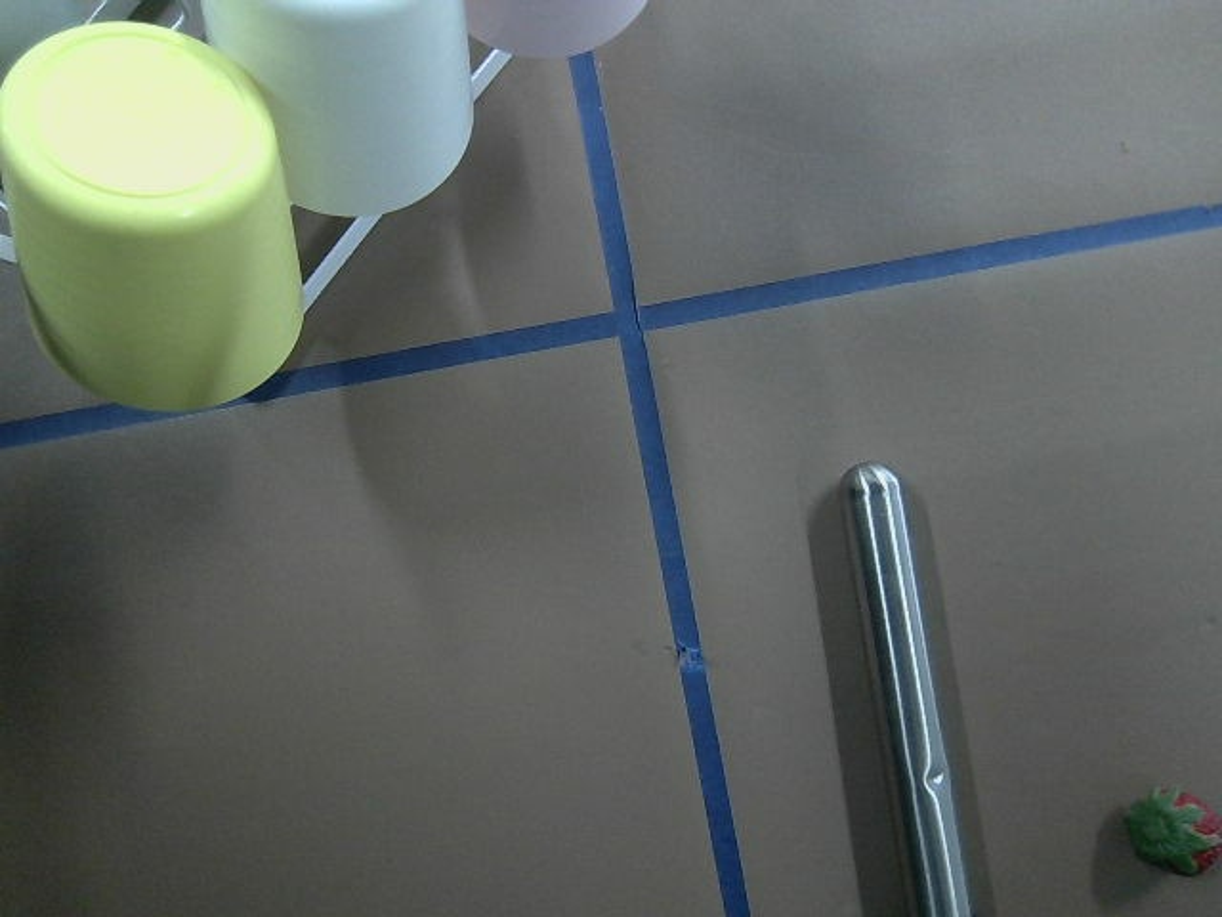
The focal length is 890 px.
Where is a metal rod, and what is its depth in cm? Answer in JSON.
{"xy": [881, 539], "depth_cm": 33.2}
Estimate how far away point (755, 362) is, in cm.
34.7
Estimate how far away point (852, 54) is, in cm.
34.7
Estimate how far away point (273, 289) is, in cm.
24.0
